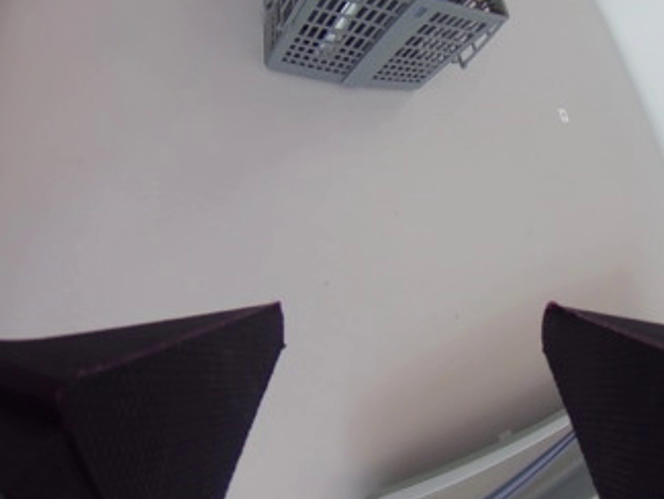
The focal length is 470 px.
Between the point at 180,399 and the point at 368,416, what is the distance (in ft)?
0.815

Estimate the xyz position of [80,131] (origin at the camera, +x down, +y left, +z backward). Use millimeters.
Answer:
(-69, 166, -264)

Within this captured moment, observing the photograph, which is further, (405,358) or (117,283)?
(405,358)

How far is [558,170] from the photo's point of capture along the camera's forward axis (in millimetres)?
452

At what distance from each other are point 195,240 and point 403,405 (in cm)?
17.7

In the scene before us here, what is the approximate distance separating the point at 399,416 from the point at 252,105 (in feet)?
0.791

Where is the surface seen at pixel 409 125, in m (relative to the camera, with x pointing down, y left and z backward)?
(-0.104, -0.064, -0.378)

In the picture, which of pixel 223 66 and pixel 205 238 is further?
pixel 223 66

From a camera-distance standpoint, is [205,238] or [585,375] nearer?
[585,375]

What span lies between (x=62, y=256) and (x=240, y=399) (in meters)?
0.210

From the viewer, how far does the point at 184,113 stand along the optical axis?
29.7cm

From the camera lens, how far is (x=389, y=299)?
328 mm

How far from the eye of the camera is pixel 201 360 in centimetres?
7.7

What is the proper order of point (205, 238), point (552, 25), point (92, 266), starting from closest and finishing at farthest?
point (92, 266), point (205, 238), point (552, 25)

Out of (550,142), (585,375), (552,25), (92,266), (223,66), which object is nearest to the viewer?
(585,375)

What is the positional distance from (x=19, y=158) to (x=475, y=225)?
351mm

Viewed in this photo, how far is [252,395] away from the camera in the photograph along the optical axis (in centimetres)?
9.6

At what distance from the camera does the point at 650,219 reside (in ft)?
1.717

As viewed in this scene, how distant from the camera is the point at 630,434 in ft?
0.205

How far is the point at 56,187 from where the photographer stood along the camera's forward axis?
25.1cm

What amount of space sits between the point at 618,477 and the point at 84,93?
1.087 ft

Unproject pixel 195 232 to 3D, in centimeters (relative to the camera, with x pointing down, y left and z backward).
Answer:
(-0.9, 8.6, -28.3)

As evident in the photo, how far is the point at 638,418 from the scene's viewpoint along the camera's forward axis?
60mm
